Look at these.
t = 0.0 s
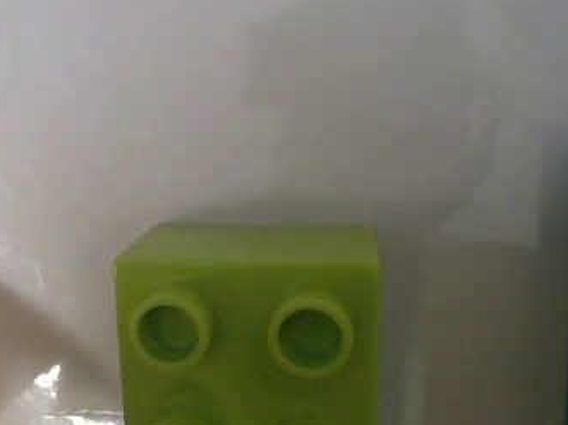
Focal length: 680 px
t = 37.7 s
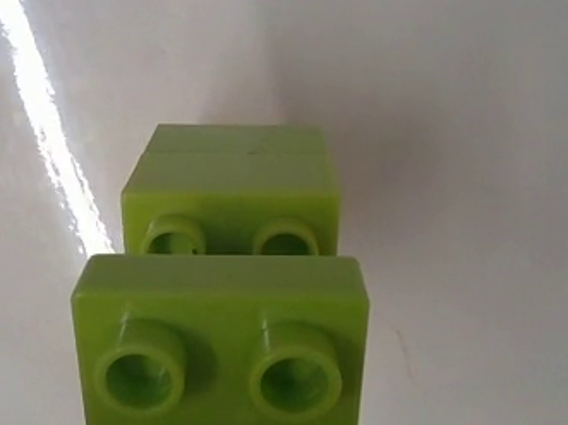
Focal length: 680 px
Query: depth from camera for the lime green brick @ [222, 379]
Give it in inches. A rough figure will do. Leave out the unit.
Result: 3
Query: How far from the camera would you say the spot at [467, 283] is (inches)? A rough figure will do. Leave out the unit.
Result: 8
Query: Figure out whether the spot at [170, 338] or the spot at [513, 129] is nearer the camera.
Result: spot at [170, 338]
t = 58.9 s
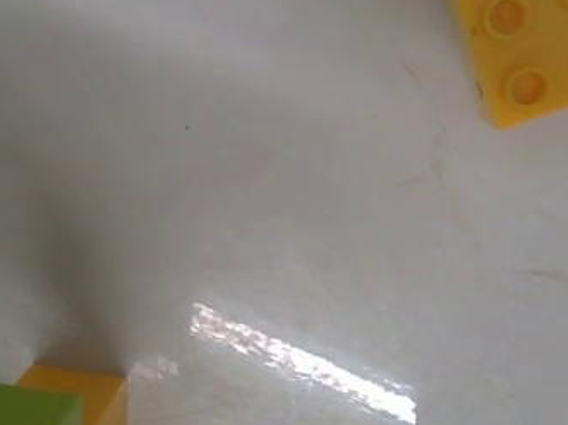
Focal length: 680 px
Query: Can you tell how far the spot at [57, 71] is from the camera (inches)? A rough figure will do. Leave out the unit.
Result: 7
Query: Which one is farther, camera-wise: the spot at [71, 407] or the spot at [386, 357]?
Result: spot at [386, 357]
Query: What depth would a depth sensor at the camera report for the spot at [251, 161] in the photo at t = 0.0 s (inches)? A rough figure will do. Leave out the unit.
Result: 4
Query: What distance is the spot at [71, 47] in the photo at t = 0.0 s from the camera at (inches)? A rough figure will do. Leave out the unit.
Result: 4
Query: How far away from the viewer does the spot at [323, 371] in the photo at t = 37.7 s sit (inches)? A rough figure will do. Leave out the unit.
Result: 3
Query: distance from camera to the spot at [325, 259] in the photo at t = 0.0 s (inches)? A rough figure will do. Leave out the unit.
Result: 3
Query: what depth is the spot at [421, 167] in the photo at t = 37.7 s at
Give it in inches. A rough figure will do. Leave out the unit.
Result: 7
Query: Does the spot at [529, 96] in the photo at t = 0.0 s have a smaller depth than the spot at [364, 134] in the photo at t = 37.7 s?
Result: Yes
